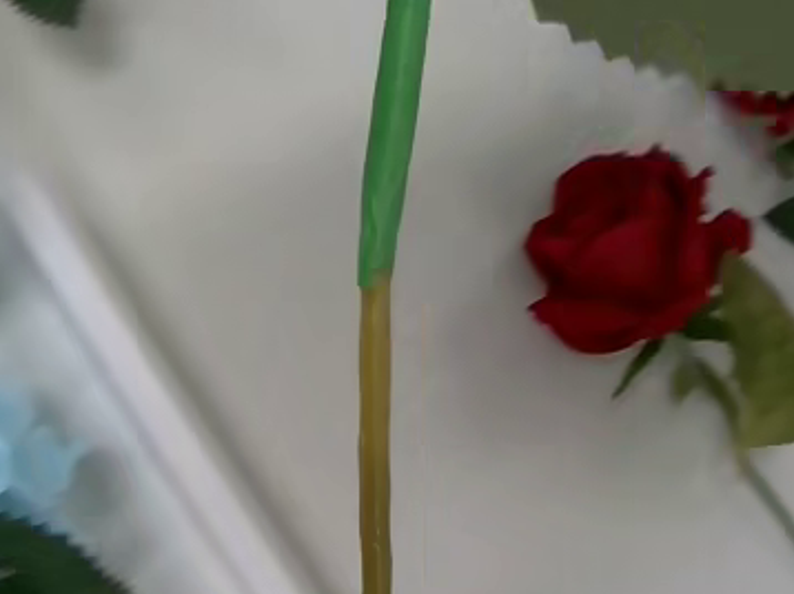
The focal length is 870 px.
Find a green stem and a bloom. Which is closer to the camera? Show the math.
Green stem: at (708, 380), depth: about 38.8 cm
Bloom: at (619, 251), depth: about 32.3 cm
Depths: 32.3 < 38.8
Answer: bloom
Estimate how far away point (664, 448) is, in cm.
37.9
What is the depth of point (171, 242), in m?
0.33
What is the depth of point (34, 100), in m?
0.32
